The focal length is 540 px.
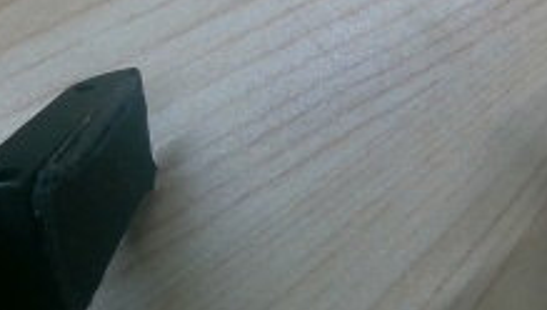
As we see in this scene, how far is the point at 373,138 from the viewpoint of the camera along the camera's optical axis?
0.104 m

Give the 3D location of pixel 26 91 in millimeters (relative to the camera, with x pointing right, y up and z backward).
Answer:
(-50, 13, -114)

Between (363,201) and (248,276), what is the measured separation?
0.080 ft

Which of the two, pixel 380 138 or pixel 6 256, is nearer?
pixel 6 256

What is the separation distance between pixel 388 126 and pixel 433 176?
0.042 ft

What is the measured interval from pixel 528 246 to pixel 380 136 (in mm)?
33

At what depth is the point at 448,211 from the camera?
98 millimetres

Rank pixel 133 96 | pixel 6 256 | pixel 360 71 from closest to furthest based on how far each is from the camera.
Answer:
1. pixel 6 256
2. pixel 133 96
3. pixel 360 71

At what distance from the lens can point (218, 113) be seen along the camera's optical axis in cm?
10.9

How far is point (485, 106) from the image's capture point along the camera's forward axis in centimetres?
10.4

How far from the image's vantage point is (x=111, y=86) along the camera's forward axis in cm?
8.6

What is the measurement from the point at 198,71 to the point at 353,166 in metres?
0.037

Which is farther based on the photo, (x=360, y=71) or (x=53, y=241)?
(x=360, y=71)

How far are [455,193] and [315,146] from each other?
28 millimetres

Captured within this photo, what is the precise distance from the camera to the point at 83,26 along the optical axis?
0.118 m

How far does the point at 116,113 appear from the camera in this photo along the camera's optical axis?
8.2 cm

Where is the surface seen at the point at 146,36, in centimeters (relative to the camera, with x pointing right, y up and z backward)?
(-2.7, 2.5, -11.6)

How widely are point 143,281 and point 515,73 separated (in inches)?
3.22

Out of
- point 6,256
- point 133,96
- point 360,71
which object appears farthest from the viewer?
point 360,71

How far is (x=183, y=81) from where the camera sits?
0.112 m

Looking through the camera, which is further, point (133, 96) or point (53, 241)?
point (133, 96)

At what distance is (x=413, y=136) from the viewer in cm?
10.3

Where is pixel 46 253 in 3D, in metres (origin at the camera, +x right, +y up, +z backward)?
(-0.026, -0.011, -0.065)
